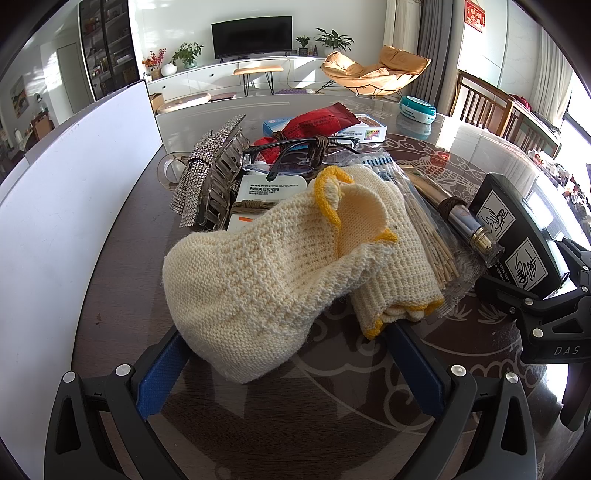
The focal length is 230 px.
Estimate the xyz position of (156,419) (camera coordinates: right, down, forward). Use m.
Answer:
(-0.071, 0.088, 0.081)

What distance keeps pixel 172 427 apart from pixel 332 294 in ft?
0.350

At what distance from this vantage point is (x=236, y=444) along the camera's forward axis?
0.078 metres

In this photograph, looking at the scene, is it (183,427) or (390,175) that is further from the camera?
(390,175)

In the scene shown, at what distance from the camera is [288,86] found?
79.32 inches

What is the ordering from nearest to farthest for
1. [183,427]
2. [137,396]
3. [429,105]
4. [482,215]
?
[137,396], [183,427], [482,215], [429,105]

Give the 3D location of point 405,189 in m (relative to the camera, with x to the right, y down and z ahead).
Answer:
(0.085, -0.049, 0.148)

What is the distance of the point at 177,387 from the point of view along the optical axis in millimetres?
94

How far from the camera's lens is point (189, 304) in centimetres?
7.4

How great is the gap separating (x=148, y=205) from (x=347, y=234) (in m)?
0.181

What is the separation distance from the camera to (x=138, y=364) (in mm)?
66

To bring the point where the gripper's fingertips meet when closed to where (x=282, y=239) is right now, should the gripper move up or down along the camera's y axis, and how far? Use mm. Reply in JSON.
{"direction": "up", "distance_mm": 40}

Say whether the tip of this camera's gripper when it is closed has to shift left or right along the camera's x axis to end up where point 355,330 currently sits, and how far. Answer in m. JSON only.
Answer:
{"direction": "right", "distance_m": 0.035}

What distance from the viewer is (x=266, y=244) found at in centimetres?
7.6

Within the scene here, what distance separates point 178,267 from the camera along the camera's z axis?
7.6 centimetres

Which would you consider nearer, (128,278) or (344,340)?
(344,340)

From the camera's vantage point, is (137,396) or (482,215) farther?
(482,215)

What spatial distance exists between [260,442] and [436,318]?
12.0 centimetres

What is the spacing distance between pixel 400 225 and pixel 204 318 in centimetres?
9.3

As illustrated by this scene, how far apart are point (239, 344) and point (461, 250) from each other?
0.166 meters

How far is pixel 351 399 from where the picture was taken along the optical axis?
92mm

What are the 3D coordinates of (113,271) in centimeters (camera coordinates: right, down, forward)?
(-13.5, 1.3, 13.4)

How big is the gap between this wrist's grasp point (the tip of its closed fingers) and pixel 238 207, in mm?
75

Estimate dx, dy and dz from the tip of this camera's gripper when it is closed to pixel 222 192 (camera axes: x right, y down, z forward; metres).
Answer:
(-0.046, -0.077, 0.015)

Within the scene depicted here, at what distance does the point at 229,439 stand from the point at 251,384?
1.29 inches

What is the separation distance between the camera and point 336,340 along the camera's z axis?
11.1 cm

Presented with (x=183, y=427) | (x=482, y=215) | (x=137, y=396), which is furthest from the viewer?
(x=482, y=215)
